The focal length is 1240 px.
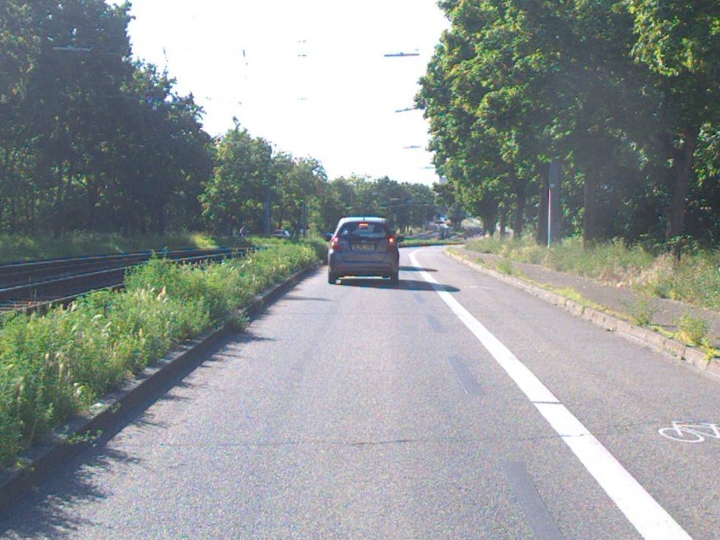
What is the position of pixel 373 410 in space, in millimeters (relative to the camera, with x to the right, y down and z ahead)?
(107, 1050, 9744)

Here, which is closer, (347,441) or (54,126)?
(347,441)

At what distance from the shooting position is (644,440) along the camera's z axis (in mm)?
8736

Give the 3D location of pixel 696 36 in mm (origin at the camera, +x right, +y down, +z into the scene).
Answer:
(4086, -2701, 14791)

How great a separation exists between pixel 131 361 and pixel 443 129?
51.9 m

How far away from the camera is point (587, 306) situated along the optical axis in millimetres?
21320

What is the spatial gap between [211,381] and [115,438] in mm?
3027

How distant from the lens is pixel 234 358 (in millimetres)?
13367

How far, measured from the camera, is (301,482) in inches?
281

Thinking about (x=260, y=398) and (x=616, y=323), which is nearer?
(x=260, y=398)

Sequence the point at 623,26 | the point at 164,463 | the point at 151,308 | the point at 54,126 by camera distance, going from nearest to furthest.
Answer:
the point at 164,463 < the point at 151,308 < the point at 623,26 < the point at 54,126

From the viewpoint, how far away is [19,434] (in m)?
7.21

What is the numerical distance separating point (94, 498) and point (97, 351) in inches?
135

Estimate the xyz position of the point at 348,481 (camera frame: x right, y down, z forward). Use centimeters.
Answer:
(-7, 117, 722)

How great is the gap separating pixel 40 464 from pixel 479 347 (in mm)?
8114

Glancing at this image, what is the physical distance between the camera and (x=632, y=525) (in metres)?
6.34

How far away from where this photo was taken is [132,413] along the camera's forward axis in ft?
31.4

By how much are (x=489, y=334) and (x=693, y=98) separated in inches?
424

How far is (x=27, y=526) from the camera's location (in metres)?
6.24

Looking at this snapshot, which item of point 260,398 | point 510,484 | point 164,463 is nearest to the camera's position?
point 510,484

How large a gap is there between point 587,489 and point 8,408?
3348 millimetres

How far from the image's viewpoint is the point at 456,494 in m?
6.98

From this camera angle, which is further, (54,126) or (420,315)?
(54,126)
